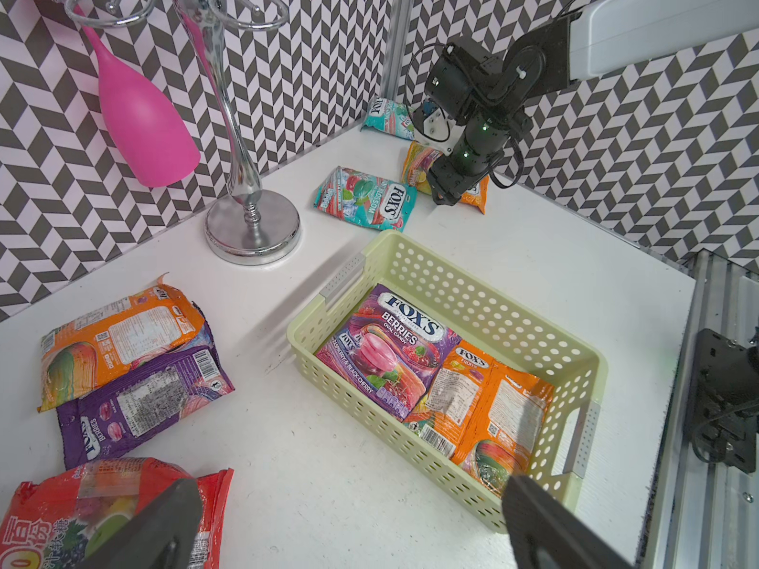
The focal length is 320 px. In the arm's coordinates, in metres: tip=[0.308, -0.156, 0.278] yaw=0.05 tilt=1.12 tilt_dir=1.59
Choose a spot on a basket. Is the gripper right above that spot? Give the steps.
Basket: pixel (446, 284)
Spot straight below the gripper: (318, 536)
Gap right in the image ≈ 0.156 m
Gap up in the image ≈ 0.249 m
Image right, in the arm's axes = (cos(yaw), sin(yaw)) = (cos(0.05), sin(0.05)) = (0.999, 0.050)
Image up, in the arm's axes = (-sin(yaw), cos(yaw)) = (-0.050, 0.999)
Move = gap right × image right + gap up × image up = 0.156 × (0.999, 0.050) + 0.249 × (-0.050, 0.999) = (0.143, 0.257) m
Target = tip + move = (0.308, -0.156) + (0.143, 0.257) = (0.451, 0.101) m
Distance to move = √(0.143² + 0.257²) = 0.294 m
Lined up (within 0.02 m)? 0.294 ≥ 0.02, so no
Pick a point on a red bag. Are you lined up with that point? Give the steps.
Red bag: pixel (58, 512)
Spot straight below the gripper: (318, 536)
Gap right in the image ≈ -0.210 m
Gap up in the image ≈ 0.011 m
Image right, in the arm's axes = (cos(yaw), sin(yaw)) = (cos(0.05), sin(0.05)) = (0.999, 0.050)
Image up, in the arm's axes = (-sin(yaw), cos(yaw)) = (-0.050, 0.999)
Move = gap right × image right + gap up × image up = -0.210 × (0.999, 0.050) + 0.011 × (-0.050, 0.999) = (-0.210, 0.000) m
Target = tip + move = (0.308, -0.156) + (-0.210, 0.000) = (0.098, -0.156) m
Distance to move = √((-0.210)² + 0.000²) = 0.210 m
Lined up (within 0.02 m)? 0.210 ≥ 0.02, so no
